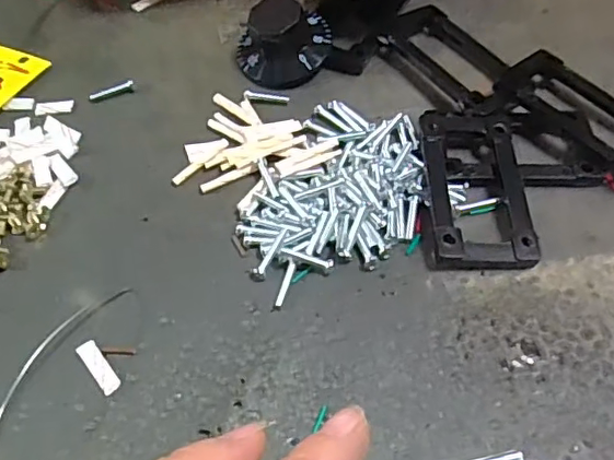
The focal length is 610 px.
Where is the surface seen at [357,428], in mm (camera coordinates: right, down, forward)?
(14, 54, 164)

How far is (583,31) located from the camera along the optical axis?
33.1 centimetres

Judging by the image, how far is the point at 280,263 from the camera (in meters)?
0.250

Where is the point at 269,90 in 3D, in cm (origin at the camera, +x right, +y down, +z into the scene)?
(-1.8, -7.0, 30.2)

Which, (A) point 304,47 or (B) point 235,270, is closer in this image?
(B) point 235,270

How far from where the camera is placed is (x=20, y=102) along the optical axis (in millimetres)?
304

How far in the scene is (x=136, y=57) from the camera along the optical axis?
324mm

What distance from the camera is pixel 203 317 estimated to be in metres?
0.239

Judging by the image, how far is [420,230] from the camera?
25.6 cm

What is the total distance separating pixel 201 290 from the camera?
246 mm

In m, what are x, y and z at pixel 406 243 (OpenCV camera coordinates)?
(0.041, 0.005, 0.252)

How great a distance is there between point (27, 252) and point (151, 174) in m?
0.063

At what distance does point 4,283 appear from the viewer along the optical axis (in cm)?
24.9

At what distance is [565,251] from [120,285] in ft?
0.592

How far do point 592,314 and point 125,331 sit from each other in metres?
0.177

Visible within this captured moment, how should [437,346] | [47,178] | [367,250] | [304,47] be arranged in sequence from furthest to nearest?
[304,47] → [47,178] → [367,250] → [437,346]

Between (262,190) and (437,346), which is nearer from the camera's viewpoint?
(437,346)

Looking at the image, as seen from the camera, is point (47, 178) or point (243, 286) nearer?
point (243, 286)

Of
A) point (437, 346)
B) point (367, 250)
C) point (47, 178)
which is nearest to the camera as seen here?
point (437, 346)

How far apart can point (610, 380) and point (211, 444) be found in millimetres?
142

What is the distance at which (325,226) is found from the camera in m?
0.253

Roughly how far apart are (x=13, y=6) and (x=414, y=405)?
1.023 feet

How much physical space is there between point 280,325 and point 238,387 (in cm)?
2.9
